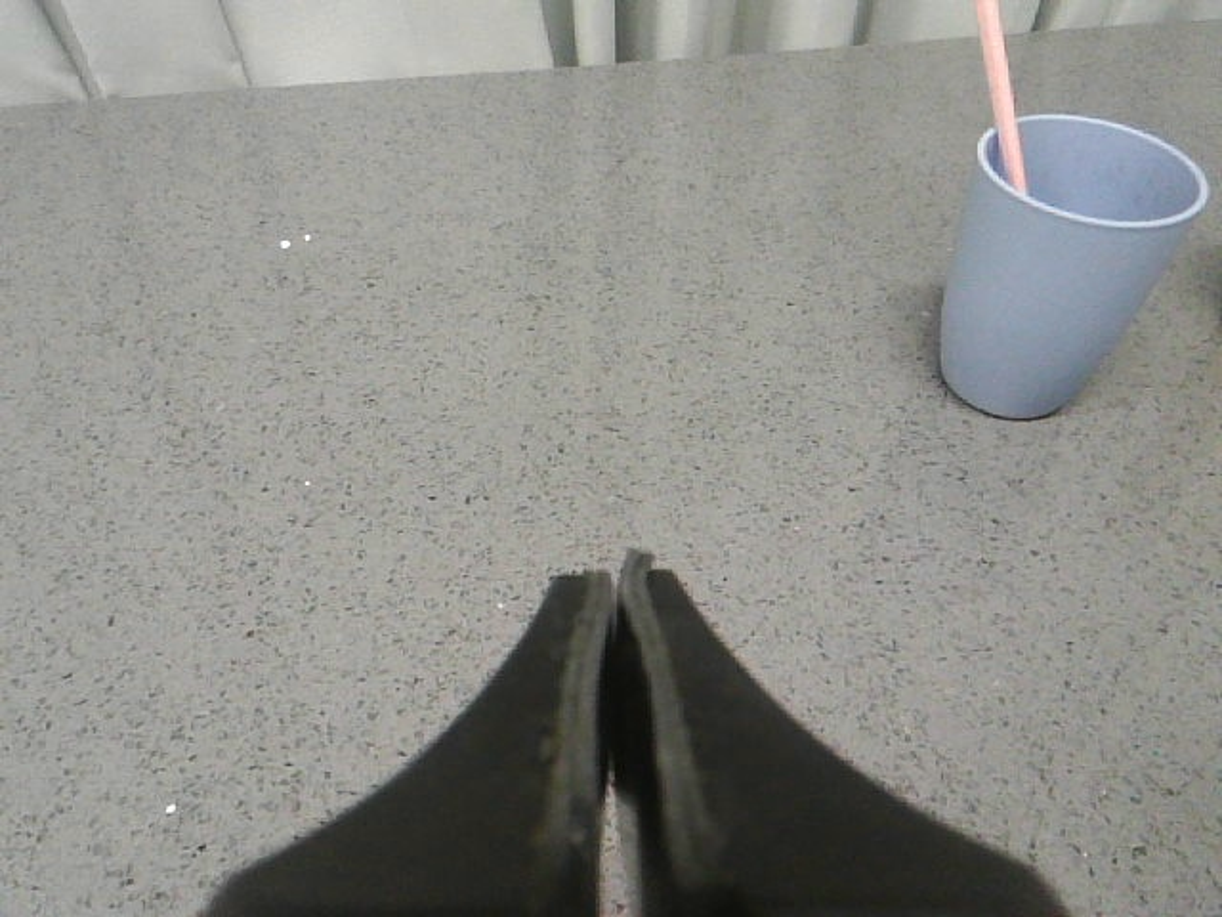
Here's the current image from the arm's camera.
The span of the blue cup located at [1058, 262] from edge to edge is 3 in.
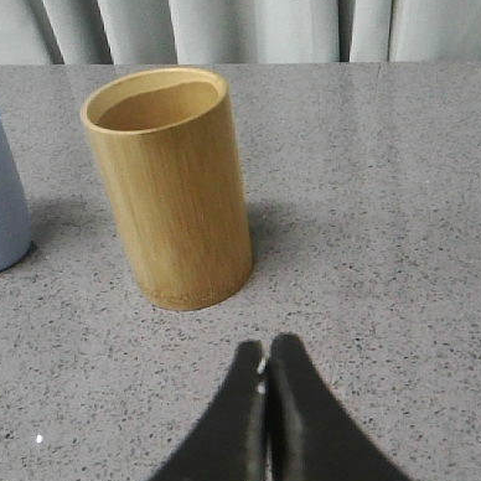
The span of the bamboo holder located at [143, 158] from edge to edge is 3 in.
